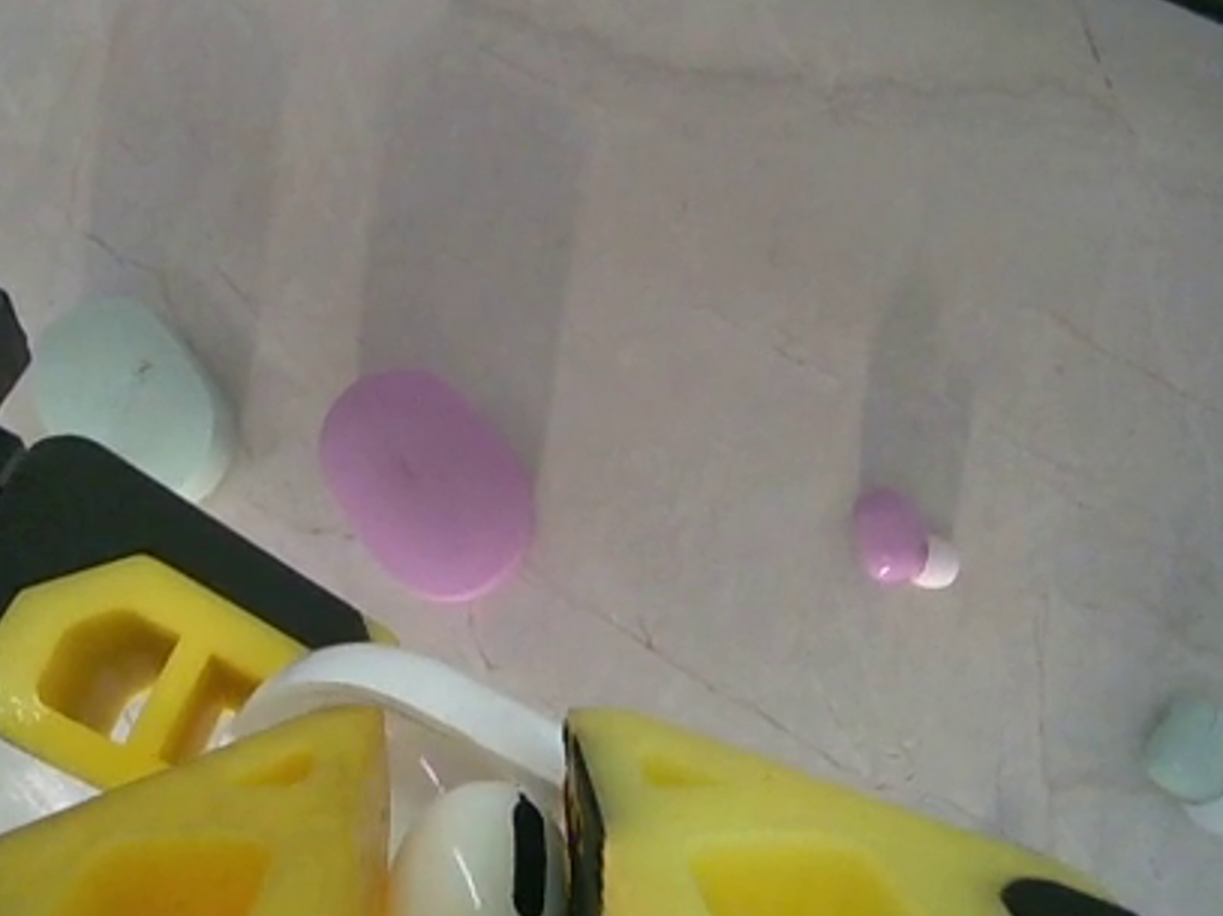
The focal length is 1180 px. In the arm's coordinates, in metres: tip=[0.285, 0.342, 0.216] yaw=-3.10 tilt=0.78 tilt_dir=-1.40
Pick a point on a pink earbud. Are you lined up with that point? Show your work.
Pink earbud: pixel (893, 539)
Going straight down, the gripper lands at: (476, 770)
Error right in the image ≈ 0.074 m
Error up in the image ≈ 0.041 m
Image right, in the arm's axes = (cos(yaw), sin(yaw)) = (cos(-3.10), sin(-3.10)) = (-0.999, -0.042)
Image up, in the arm's axes = (-sin(yaw), cos(yaw)) = (0.042, -0.999)
Move = error right × image right + error up × image up = 0.074 × (-0.999, -0.042) + 0.041 × (0.042, -0.999) = (-0.072, -0.044) m
Target = tip + move = (0.285, 0.342) + (-0.072, -0.044) = (0.213, 0.298) m
Length of the move = √((-0.072)² + (-0.044)²) = 0.084 m
Lined up (within 0.02 m)? 0.084 ≥ 0.02, so no
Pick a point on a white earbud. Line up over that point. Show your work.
White earbud: pixel (479, 878)
Going straight down, the gripper lands at: (476, 770)
Error right in the image ≈ 0.001 m
Error up in the image ≈ -0.007 m
Image right, in the arm's axes = (cos(yaw), sin(yaw)) = (cos(-3.10), sin(-3.10)) = (-0.999, -0.042)
Image up, in the arm's axes = (-sin(yaw), cos(yaw)) = (0.042, -0.999)
Move = error right × image right + error up × image up = 0.001 × (-0.999, -0.042) + (-0.007) × (0.042, -0.999) = (-0.001, 0.007) m
Target = tip + move = (0.285, 0.342) + (-0.001, 0.007) = (0.284, 0.349) m
Length of the move = √((-0.001)² + 0.007²) = 0.007 m
Lined up to begin with (within 0.02 m)? 0.007 < 0.02, so yes
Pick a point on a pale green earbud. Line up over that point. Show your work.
Pale green earbud: pixel (1194, 752)
Going straight down, the gripper lands at: (476, 770)
Error right in the image ≈ 0.132 m
Error up in the image ≈ -0.005 m
Image right, in the arm's axes = (cos(yaw), sin(yaw)) = (cos(-3.10), sin(-3.10)) = (-0.999, -0.042)
Image up, in the arm's axes = (-sin(yaw), cos(yaw)) = (0.042, -0.999)
Move = error right × image right + error up × image up = 0.132 × (-0.999, -0.042) + (-0.005) × (0.042, -0.999) = (-0.132, -0.001) m
Target = tip + move = (0.285, 0.342) + (-0.132, -0.001) = (0.153, 0.341) m
Length of the move = √((-0.132)² + (-0.001)²) = 0.132 m
Lined up to begin with (within 0.02 m)? 0.132 ≥ 0.02, so no
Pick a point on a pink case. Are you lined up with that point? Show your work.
Pink case: pixel (425, 479)
Going straight down, the gripper lands at: (476, 770)
Error right in the image ≈ -0.034 m
Error up in the image ≈ 0.056 m
Image right, in the arm's axes = (cos(yaw), sin(yaw)) = (cos(-3.10), sin(-3.10)) = (-0.999, -0.042)
Image up, in the arm's axes = (-sin(yaw), cos(yaw)) = (0.042, -0.999)
Move = error right × image right + error up × image up = -0.034 × (-0.999, -0.042) + 0.056 × (0.042, -0.999) = (0.036, -0.055) m
Target = tip + move = (0.285, 0.342) + (0.036, -0.055) = (0.321, 0.287) m
Length of the move = √(0.036² + (-0.055)²) = 0.066 m
Lined up (within 0.02 m)? 0.066 ≥ 0.02, so no
